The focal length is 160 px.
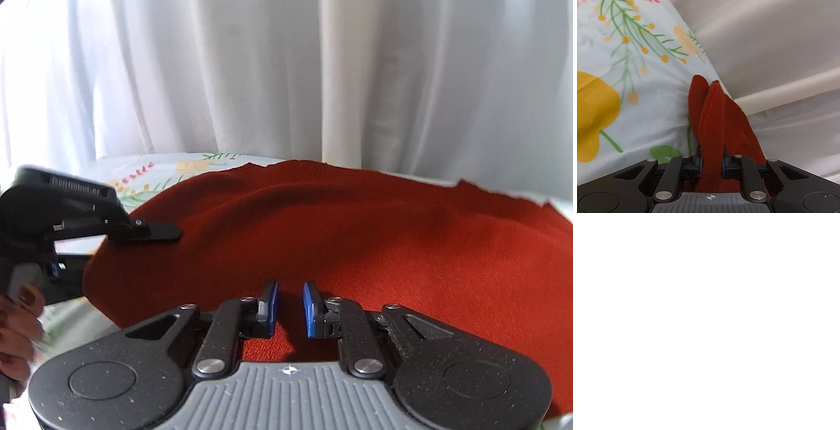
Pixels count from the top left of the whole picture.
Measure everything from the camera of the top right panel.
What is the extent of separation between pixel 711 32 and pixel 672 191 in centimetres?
33.4

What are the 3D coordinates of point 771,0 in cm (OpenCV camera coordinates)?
(12.5, -21.3, 24.7)

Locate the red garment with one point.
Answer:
(712,123)

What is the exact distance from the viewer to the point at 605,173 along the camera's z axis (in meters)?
0.10

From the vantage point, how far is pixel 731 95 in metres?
0.41

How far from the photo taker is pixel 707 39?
1.105 feet

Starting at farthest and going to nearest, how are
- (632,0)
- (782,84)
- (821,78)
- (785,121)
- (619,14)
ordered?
(785,121)
(782,84)
(821,78)
(632,0)
(619,14)

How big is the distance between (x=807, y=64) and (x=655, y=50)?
1.041ft

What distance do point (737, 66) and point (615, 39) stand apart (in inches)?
10.87

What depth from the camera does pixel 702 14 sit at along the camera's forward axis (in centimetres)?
31.7

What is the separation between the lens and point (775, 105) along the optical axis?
364 millimetres

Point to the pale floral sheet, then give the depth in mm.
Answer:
[603, 65], 132 mm

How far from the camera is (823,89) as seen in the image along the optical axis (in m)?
0.30

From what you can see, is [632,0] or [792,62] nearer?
[632,0]

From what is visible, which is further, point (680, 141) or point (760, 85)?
point (760, 85)

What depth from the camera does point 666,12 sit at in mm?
257

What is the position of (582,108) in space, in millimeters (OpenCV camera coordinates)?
(-106, 1, 104)

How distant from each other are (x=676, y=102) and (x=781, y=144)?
0.41 m

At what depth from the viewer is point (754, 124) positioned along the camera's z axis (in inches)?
18.15
